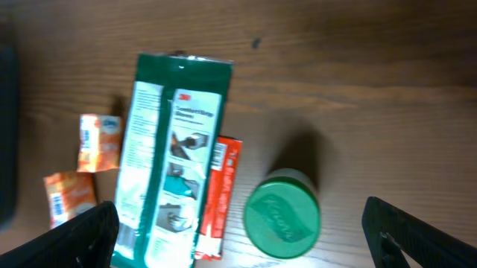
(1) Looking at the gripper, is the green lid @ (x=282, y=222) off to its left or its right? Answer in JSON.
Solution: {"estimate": "right"}
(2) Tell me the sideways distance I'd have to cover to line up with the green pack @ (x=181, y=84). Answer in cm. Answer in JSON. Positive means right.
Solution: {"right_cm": -7.2}
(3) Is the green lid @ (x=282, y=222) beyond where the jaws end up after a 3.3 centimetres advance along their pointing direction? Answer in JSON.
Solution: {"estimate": true}
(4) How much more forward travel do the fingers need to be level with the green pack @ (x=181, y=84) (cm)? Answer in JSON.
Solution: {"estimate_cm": 23.7}
